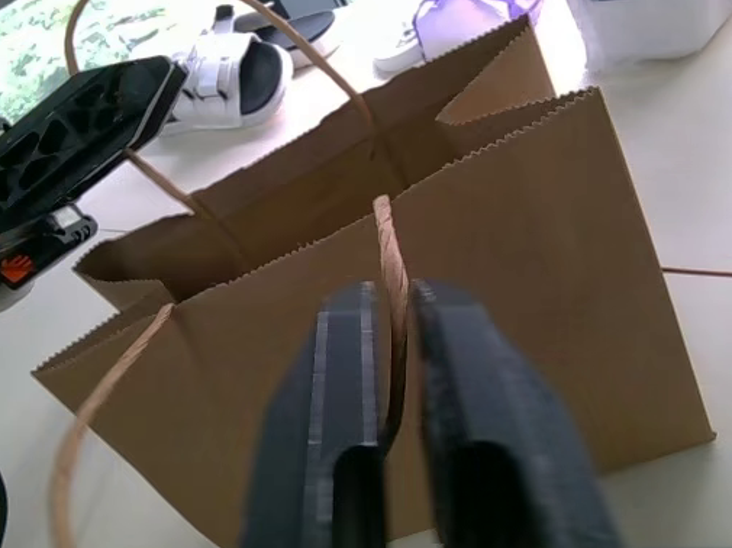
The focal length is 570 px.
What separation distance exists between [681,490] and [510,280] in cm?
11.6

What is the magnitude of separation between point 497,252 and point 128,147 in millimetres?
129

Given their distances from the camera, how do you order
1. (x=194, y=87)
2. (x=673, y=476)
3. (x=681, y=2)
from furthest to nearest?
(x=194, y=87) → (x=681, y=2) → (x=673, y=476)

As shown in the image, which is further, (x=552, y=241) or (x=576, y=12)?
(x=576, y=12)

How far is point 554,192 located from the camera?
0.147 m

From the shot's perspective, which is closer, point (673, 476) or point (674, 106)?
point (673, 476)

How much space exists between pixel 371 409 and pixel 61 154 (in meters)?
0.164

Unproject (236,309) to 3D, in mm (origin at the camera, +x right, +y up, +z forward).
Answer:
(-37, -10, 165)

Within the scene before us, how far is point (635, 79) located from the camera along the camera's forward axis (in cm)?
36.7

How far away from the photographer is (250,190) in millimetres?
234

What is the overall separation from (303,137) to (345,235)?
0.103 meters

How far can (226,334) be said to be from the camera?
0.174 m

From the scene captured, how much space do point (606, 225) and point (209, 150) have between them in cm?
52.4

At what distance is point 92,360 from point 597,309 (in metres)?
0.154

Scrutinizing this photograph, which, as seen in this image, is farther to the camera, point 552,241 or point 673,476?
point 673,476

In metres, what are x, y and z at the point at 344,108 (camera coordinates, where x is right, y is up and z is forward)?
(-0.009, 0.067, 0.228)

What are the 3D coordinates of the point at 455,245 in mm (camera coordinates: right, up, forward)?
(23, 7, 147)

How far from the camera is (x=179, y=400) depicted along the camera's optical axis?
188mm

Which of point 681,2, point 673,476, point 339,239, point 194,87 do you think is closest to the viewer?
point 339,239

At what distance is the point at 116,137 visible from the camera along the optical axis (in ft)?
0.612

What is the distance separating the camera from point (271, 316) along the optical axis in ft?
0.530

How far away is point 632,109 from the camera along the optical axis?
35.1cm

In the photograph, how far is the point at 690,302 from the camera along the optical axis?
0.828 ft
